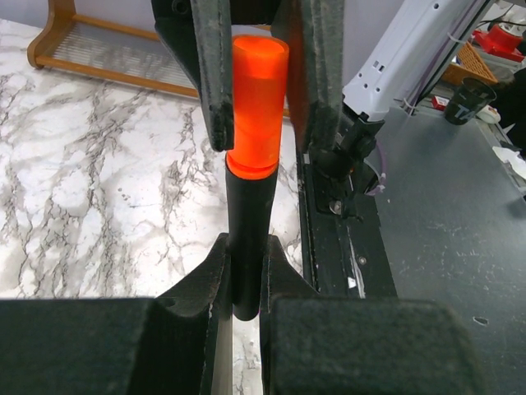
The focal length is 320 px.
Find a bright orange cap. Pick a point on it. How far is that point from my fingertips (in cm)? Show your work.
Where the fingertips would meet: pixel (251, 242), depth ≈ 14.9 cm
Bright orange cap: pixel (260, 62), depth ≈ 7.5 cm
Ahead = object depth − fingertip depth = 7.5 − 14.9 = -7.4 cm
Right of the fingertips ≈ 0.5 cm
Down from the fingertips ≈ -5.1 cm
Distance = √(ahead² + right² + down²) = √((-7.4)² + 0.5² + (-5.1)²) = 9.0 cm
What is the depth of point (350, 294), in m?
0.456
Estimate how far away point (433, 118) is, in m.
0.820
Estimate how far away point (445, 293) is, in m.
0.494
